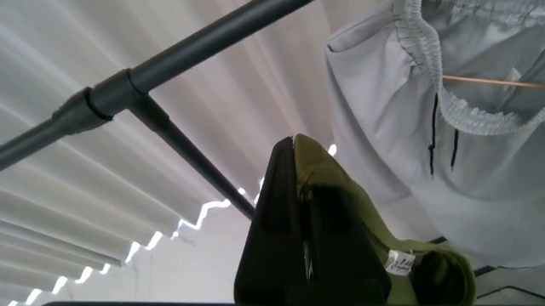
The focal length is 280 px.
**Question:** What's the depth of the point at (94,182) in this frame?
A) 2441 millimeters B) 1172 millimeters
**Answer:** B

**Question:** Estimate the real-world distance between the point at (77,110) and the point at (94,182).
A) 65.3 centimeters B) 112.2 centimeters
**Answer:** B

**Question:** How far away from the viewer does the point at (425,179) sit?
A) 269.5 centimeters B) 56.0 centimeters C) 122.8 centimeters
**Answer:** B

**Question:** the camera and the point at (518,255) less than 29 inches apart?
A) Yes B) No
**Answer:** A

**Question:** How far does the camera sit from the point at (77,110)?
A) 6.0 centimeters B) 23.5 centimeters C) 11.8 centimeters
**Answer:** B

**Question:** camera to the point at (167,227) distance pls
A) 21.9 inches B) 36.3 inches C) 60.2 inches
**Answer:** C

